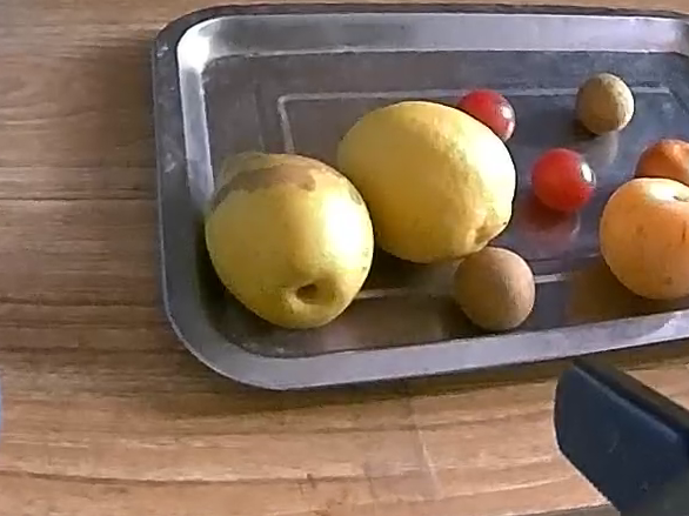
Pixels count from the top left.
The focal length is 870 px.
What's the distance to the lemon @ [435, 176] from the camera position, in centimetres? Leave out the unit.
27.5
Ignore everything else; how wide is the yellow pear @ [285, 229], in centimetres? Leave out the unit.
5.2
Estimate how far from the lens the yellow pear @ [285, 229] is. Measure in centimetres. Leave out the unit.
25.1
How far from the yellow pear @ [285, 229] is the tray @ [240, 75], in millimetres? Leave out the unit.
143
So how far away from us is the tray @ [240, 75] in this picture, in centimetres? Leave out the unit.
38.2
